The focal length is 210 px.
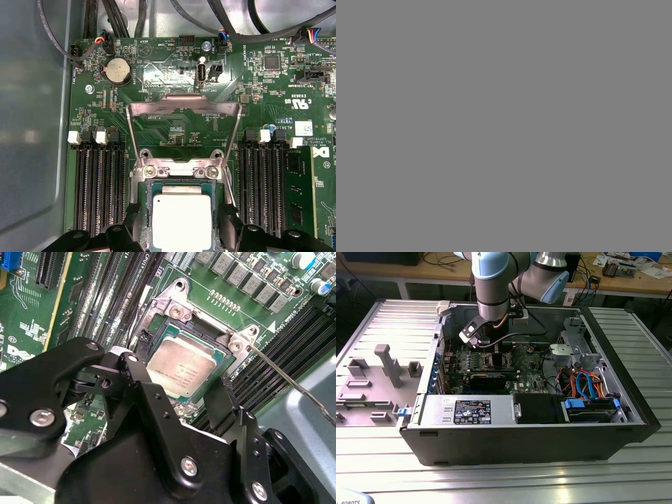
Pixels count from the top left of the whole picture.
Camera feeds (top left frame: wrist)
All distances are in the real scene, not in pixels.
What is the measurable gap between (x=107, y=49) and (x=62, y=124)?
0.225 ft

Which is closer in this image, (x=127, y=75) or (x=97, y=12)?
(x=127, y=75)

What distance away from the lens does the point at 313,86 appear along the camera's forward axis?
161 mm

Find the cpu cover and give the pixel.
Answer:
(184, 101)

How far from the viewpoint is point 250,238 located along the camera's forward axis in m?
0.091

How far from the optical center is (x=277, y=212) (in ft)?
0.492

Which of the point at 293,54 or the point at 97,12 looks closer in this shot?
the point at 293,54

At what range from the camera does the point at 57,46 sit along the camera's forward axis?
141mm

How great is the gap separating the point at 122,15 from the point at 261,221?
0.209m

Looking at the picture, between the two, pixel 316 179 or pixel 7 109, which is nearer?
pixel 7 109

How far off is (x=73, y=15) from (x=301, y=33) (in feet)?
0.601

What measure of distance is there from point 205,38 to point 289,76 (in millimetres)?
74

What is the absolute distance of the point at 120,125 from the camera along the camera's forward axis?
165mm

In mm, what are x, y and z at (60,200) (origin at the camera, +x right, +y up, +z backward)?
(-82, -55, -156)

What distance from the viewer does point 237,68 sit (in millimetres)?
165

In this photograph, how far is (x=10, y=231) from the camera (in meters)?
0.112

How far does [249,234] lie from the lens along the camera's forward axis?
0.095 metres

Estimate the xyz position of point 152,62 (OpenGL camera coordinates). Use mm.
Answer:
(-13, 54, -169)
